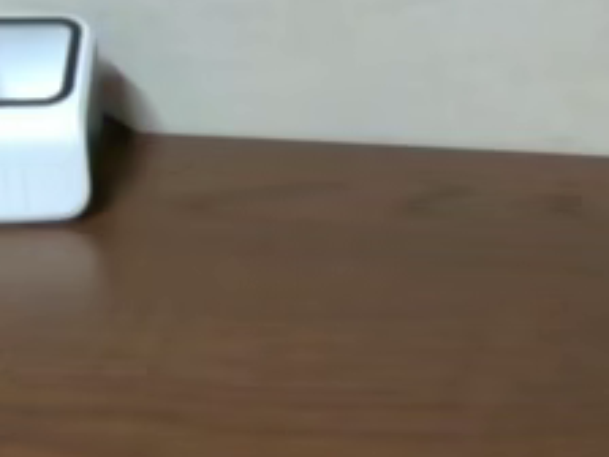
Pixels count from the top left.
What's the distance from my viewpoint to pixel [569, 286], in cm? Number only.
45.8

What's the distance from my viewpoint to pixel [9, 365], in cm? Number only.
40.6

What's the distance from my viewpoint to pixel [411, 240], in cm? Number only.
50.1

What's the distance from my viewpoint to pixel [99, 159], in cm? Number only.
55.3

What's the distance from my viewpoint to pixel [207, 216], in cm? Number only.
52.9

